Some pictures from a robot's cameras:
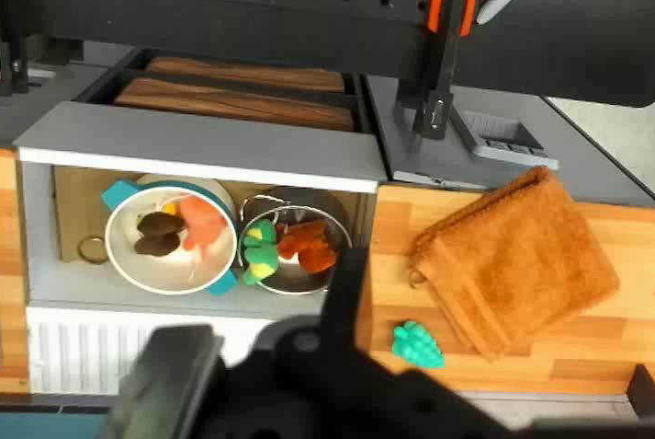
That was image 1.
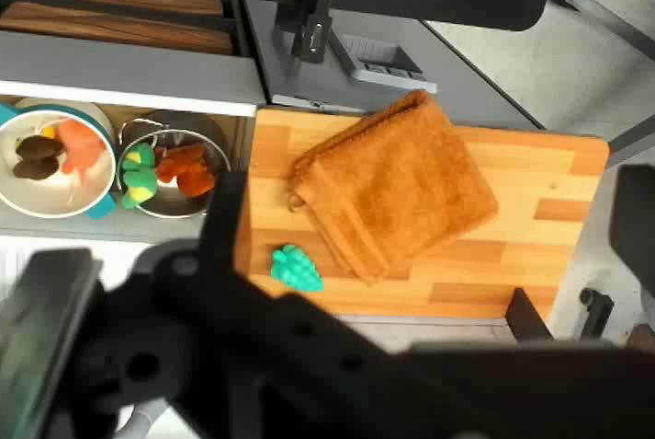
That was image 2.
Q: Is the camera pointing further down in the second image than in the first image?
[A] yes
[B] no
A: A
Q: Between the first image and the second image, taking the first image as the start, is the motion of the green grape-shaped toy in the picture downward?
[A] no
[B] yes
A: A
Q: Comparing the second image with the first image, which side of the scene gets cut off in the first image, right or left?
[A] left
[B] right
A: B
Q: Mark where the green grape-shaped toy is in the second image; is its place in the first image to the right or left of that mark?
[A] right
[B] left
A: A
